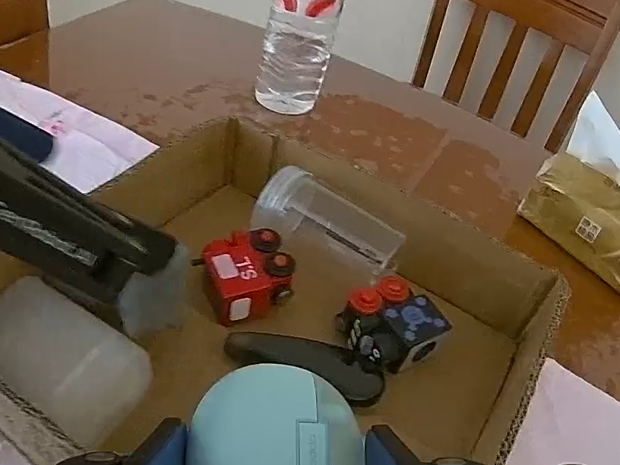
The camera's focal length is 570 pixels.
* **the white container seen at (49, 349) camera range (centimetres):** 25
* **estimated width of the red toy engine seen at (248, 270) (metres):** 0.05
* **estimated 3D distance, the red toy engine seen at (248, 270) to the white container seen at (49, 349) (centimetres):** 12
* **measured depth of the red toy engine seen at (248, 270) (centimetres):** 32
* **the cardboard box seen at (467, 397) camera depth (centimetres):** 32
